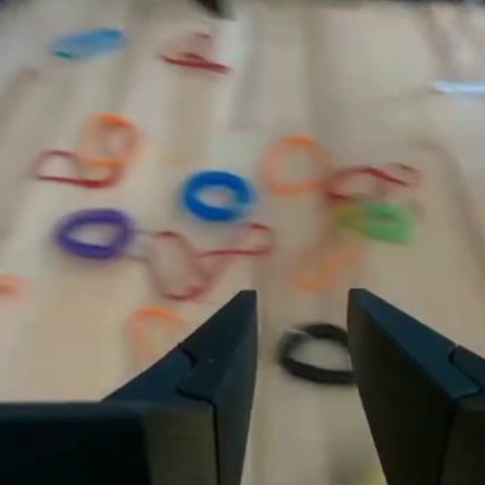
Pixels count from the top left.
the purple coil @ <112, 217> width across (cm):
5.4
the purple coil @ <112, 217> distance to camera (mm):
325
